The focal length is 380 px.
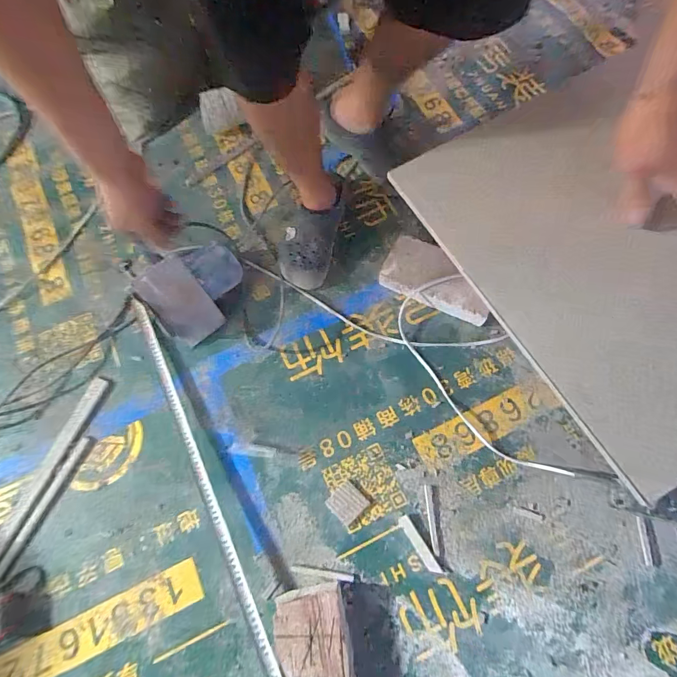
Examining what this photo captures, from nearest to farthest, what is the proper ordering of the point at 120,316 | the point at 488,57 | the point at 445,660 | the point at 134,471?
the point at 445,660 → the point at 134,471 → the point at 120,316 → the point at 488,57

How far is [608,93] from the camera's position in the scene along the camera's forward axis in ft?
3.325

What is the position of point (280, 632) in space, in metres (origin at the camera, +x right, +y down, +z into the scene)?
(-0.087, 0.438, 0.563)

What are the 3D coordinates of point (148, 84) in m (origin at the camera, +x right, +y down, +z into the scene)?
(-0.411, -0.549, 0.817)

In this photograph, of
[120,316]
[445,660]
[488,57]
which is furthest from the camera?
[488,57]

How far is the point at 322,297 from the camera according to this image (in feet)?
2.579

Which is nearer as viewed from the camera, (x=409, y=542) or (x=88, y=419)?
(x=409, y=542)

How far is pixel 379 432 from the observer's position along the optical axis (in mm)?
694

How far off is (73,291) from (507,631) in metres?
1.029

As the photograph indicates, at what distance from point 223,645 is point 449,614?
36.2 centimetres

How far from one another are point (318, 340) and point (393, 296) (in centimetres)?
17.8

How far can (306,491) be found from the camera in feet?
2.198

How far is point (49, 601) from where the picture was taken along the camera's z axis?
0.629m

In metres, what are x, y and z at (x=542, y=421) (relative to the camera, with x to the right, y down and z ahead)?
(0.370, 0.151, 0.685)

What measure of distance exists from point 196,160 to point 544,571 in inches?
42.72

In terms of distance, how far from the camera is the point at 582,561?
619 millimetres

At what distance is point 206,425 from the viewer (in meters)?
0.701

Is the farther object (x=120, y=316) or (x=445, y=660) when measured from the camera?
(x=120, y=316)

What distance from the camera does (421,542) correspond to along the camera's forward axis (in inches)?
24.93

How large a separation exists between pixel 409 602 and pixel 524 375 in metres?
0.438

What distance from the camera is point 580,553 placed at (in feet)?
2.044

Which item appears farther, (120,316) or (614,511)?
(120,316)

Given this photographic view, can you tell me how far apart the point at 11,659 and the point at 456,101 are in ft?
4.593
